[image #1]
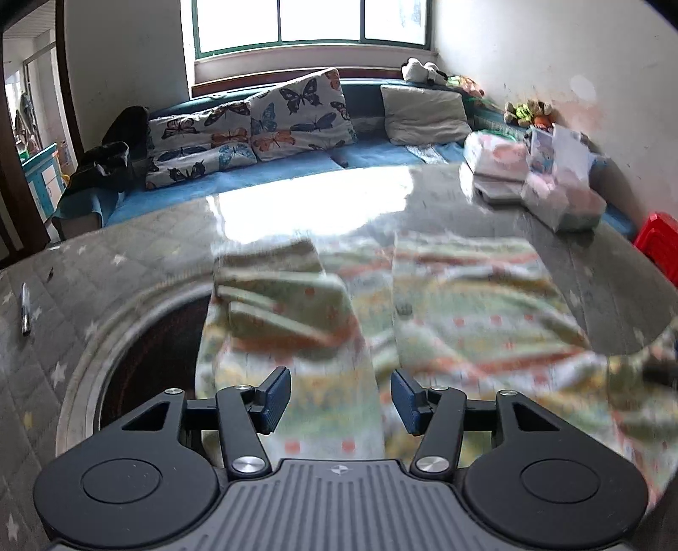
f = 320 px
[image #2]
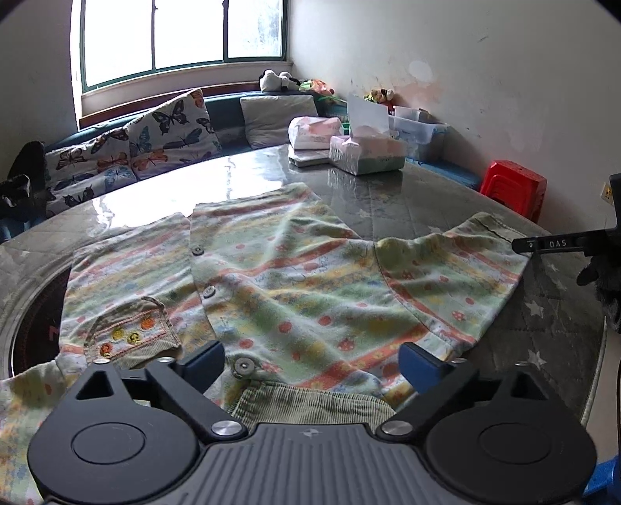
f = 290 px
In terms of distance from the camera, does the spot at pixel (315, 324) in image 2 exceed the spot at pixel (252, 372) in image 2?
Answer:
Yes
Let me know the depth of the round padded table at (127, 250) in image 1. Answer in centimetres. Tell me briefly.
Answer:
Somewhere near 33.4 cm.
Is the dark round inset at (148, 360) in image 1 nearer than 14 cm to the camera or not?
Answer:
No
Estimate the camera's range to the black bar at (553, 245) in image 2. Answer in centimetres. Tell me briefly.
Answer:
Its depth is about 22.5 cm.
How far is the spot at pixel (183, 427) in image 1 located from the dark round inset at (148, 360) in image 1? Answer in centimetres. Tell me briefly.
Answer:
Around 18.3 cm.
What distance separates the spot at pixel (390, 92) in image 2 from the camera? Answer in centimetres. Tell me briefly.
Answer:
Estimated at 183.9 cm.
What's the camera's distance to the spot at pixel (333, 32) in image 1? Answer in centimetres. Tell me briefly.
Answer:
Close to 194.3 cm.
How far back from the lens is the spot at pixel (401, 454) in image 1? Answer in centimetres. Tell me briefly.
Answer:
Estimated at 16.6 cm.
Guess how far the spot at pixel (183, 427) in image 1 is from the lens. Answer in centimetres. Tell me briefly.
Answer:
The depth is 7.6 cm.
